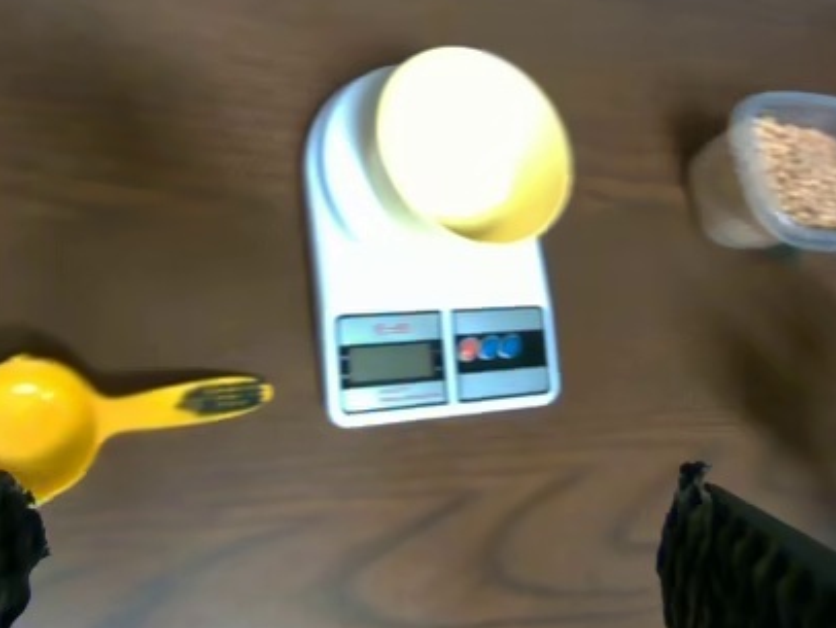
Q: Give the horizontal offset in the image from the fingertips to the yellow scoop at (23, 419).
A: 156 mm to the left.
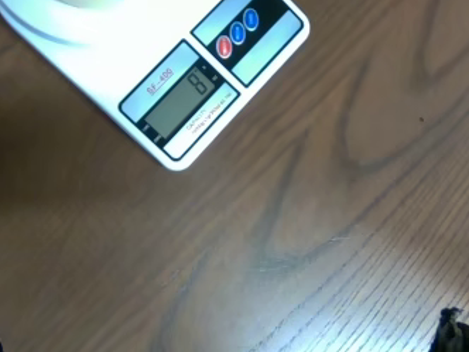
Q: Give the horizontal offset in the image from the fingertips to the LCD display at (177, 91).
A: 28 mm to the left.
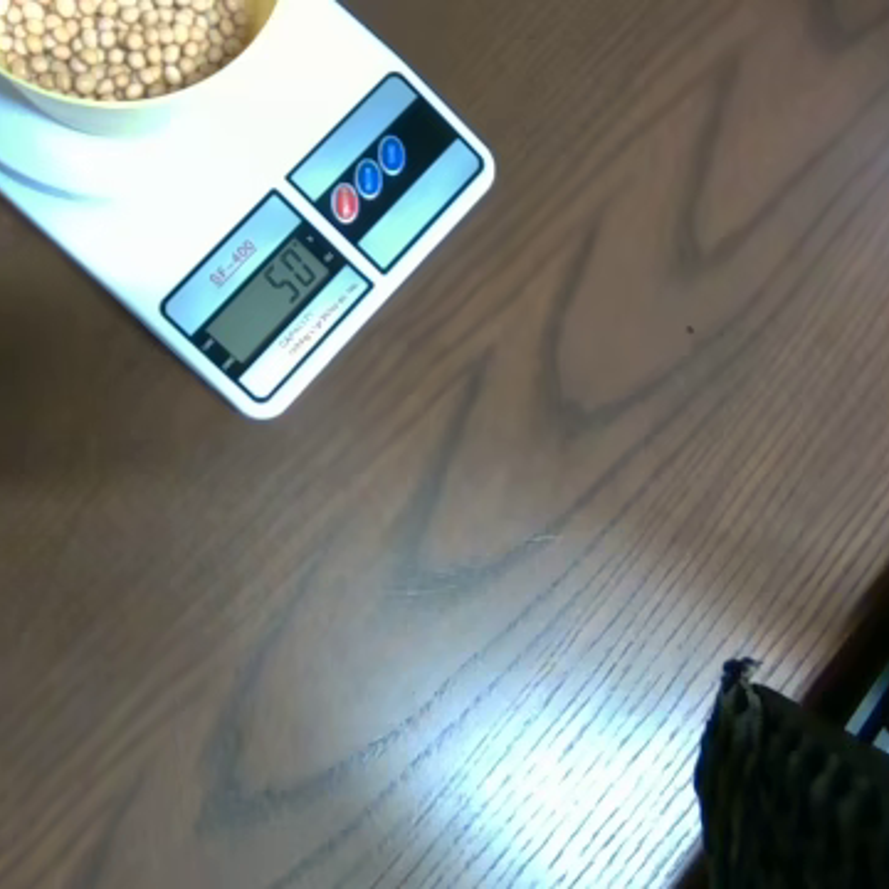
Q: Give the horizontal offset in the image from the fingertips to the kitchen scale at (388, 90).
A: 22 mm to the right.
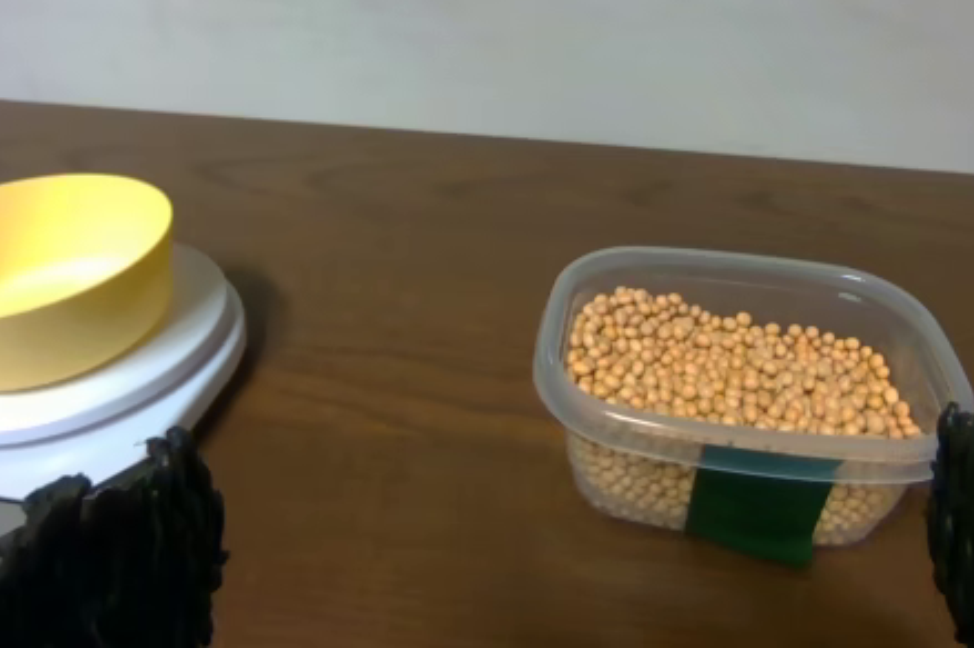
Q: Give the horizontal offset in the image from the fingertips to the tub at (644, 480).
A: 32 mm to the right.
